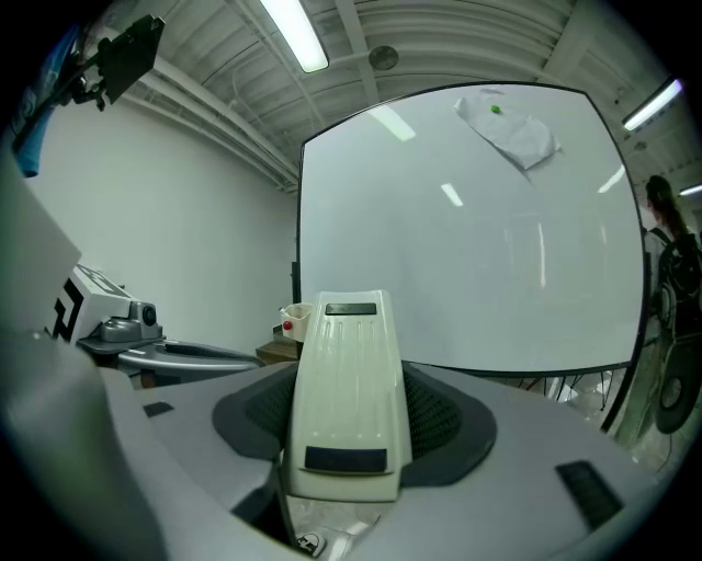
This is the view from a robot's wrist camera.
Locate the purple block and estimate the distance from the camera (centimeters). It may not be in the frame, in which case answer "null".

null

The whiteboard located at [472, 242] is how far from the camera in centimeters? Roughly is fine. Leave out the unit. It may not be in the frame, in which case answer "null".

35

